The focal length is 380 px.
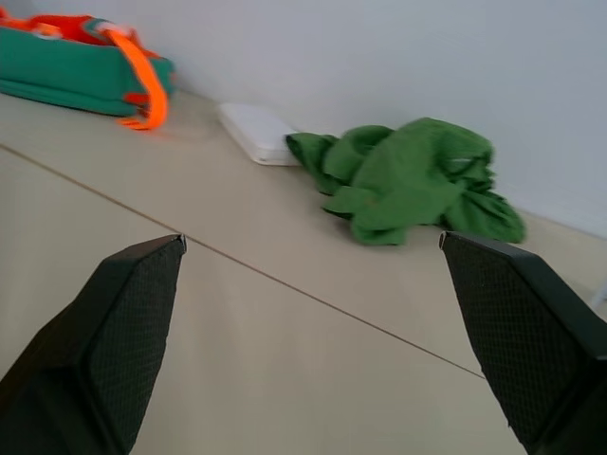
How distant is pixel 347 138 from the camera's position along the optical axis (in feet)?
1.32

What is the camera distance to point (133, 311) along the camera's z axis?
70mm

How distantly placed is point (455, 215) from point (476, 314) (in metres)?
0.34

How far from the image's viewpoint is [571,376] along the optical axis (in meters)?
0.06

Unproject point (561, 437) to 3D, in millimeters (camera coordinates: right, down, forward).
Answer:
(43, 34, 60)

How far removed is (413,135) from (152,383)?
0.34 metres

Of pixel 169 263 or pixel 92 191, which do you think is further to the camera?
pixel 92 191

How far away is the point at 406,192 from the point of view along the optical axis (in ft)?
1.15

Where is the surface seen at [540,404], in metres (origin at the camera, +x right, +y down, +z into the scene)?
(0.042, 0.031, 0.064)

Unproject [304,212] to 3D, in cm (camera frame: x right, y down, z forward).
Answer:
(0.6, -1.5, 37.9)

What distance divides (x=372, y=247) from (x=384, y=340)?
0.412 ft

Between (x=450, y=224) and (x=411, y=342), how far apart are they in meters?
0.20

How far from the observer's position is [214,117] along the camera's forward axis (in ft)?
1.93

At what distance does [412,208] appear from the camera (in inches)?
13.93

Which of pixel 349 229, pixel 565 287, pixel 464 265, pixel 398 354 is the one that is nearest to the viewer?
pixel 565 287

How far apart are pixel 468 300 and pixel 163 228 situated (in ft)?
0.78

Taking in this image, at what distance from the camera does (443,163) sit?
0.39 metres

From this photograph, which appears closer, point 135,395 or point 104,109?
point 135,395

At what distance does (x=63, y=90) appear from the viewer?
1.447 ft

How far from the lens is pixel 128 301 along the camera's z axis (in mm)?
68

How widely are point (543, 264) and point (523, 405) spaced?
27mm

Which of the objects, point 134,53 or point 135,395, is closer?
point 135,395

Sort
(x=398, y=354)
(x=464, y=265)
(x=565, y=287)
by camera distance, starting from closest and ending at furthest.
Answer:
(x=565, y=287)
(x=464, y=265)
(x=398, y=354)
